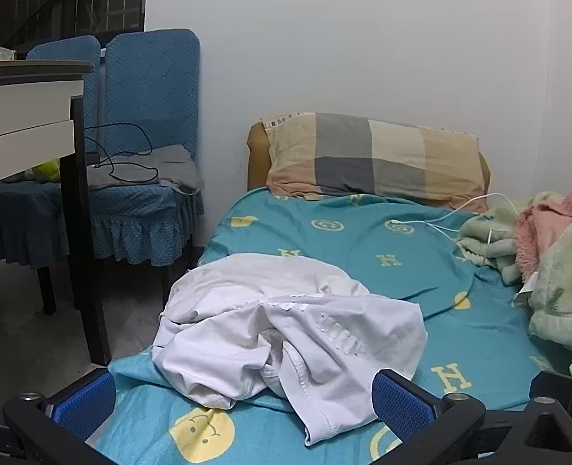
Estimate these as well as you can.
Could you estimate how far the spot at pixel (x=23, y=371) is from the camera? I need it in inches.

about 34.0 in

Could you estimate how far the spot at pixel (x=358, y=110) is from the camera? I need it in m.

about 1.342 m

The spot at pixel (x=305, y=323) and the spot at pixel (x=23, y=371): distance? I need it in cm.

about 92.8 cm

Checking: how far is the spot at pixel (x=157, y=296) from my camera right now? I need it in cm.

about 129.8 cm

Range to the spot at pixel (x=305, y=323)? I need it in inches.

about 14.3 in

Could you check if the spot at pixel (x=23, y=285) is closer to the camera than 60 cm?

no

